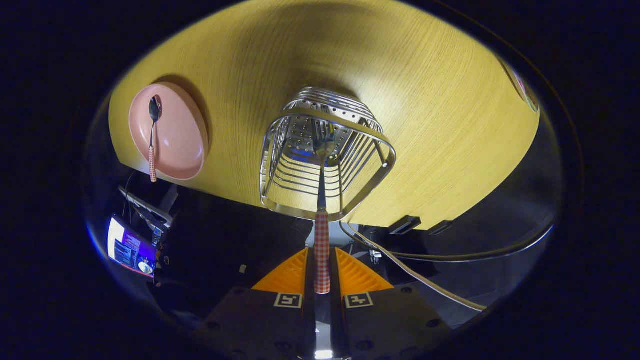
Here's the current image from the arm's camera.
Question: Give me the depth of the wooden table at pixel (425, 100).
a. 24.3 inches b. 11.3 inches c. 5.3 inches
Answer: c

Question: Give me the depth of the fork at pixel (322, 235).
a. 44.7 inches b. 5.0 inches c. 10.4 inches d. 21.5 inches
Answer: b

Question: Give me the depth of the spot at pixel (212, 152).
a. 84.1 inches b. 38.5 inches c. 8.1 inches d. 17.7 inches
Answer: c

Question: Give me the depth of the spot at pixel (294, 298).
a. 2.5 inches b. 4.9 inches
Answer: a

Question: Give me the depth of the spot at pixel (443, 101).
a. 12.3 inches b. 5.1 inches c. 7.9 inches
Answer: b

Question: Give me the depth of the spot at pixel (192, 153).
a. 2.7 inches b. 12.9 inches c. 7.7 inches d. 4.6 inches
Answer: c

